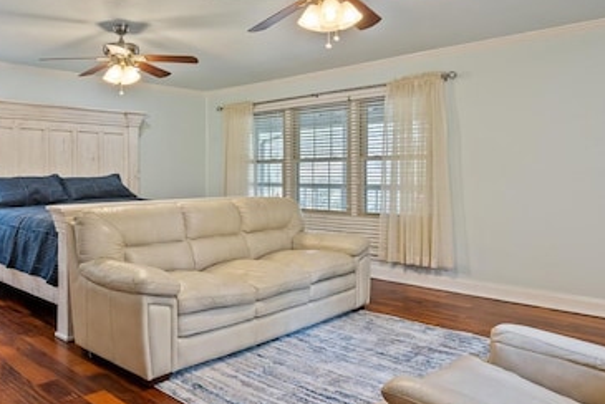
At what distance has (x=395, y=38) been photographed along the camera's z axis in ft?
14.6

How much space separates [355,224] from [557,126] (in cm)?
214

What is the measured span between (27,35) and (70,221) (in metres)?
1.85

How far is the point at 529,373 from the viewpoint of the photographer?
178 cm

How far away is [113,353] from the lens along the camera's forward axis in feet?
8.64

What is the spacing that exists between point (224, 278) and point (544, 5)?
3.00 m

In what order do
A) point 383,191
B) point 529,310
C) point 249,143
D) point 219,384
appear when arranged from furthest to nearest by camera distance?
1. point 249,143
2. point 383,191
3. point 529,310
4. point 219,384

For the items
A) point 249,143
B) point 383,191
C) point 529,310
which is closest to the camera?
point 529,310

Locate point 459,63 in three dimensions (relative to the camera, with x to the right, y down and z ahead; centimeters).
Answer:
(145, -134, 486)

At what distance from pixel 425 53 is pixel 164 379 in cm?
395

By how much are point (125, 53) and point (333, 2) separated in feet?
5.99

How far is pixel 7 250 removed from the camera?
3.74 metres

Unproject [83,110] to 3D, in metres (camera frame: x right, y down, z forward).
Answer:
(-2.58, -1.08, 5.22)

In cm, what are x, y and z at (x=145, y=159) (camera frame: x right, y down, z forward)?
(-211, -57, 610)

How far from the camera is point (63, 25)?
3412 millimetres

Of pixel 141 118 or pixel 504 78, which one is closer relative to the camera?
pixel 504 78

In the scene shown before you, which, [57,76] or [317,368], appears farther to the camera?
[57,76]

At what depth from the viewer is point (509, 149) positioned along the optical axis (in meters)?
4.69

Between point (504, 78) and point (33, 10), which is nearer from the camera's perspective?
point (33, 10)

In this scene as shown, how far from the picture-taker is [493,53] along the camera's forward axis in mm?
4685

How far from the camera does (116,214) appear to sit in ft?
10.0

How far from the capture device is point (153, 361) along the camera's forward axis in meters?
2.51

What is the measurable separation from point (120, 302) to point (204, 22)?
2241mm
